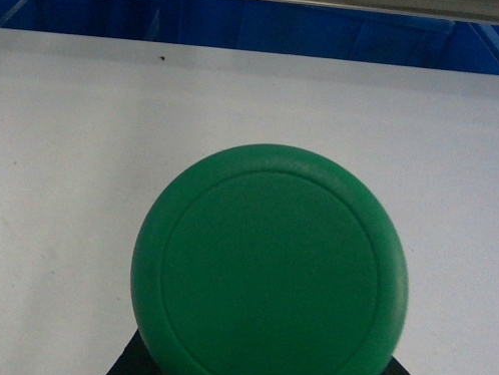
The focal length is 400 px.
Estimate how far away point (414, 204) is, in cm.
31.8
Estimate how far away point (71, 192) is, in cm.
30.5
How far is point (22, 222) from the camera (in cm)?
28.8
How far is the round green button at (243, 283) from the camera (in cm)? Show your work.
Actual size ≈ 4.3 cm
Edges: (131, 283), (406, 283)
Apparent size = 406 − 131 = 275 px
Distance = focal length × actual size ÷ apparent size = 400 × 4.3 ÷ 275 = 6.3 cm
